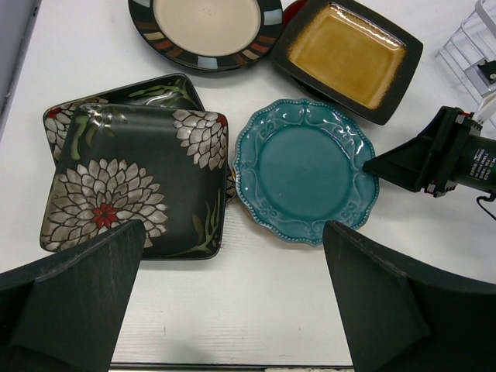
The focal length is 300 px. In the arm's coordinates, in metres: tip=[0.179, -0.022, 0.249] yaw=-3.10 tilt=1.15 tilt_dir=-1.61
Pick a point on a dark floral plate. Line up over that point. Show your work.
Dark floral plate: pixel (149, 164)
Where the gripper would land: (208, 250)
Error right in the picture ~ -0.075 m
Error up in the picture ~ 0.104 m
Picture right, in the arm's axes = (cos(yaw), sin(yaw)) = (cos(-3.10), sin(-3.10)) = (-0.999, -0.042)
Picture up, in the arm's axes = (-sin(yaw), cos(yaw)) = (0.042, -0.999)
Move = error right * picture right + error up * picture up = -0.075 * (-0.999, -0.042) + 0.104 * (0.042, -0.999) = (0.079, -0.101) m
Goal = tip + move = (0.179, -0.022) + (0.079, -0.101) = (0.258, -0.123) m
Distance to move = sqrt(0.079**2 + (-0.101)**2) = 0.128 m
Lined up to begin with (within 0.02 m)? 0.128 >= 0.02, so no
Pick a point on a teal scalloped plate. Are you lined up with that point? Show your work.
Teal scalloped plate: pixel (302, 154)
Where the gripper would land: (208, 250)
Error right in the picture ~ 0.126 m
Error up in the picture ~ 0.133 m
Picture right, in the arm's axes = (cos(yaw), sin(yaw)) = (cos(-3.10), sin(-3.10)) = (-0.999, -0.042)
Picture up, in the arm's axes = (-sin(yaw), cos(yaw)) = (0.042, -0.999)
Move = error right * picture right + error up * picture up = 0.126 * (-0.999, -0.042) + 0.133 * (0.042, -0.999) = (-0.120, -0.138) m
Goal = tip + move = (0.179, -0.022) + (-0.120, -0.138) = (0.059, -0.160) m
Distance to move = sqrt((-0.120)**2 + (-0.138)**2) = 0.183 m
Lined up (within 0.02 m)? 0.183 >= 0.02, so no
